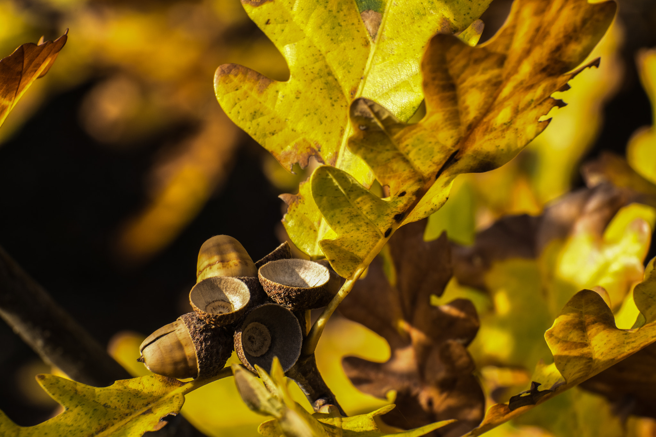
**Question:** Report the longest visible dimension of the cluster of acorn seen at column 241, row 312.
**Answer:** around 46 mm

**Question:** Would you mind estimating how wide the leaf stem seen at column 326, row 316 is?
**Answer:** around 2 mm

**Question:** I want to know how far the cluster of acorn seen at column 241, row 312 is from the leaf stem seen at column 326, row 316.
**Answer:** around 20 mm

**Question:** Let me know the length of the leaf stem seen at column 326, row 316.
**Answer:** around 24 mm

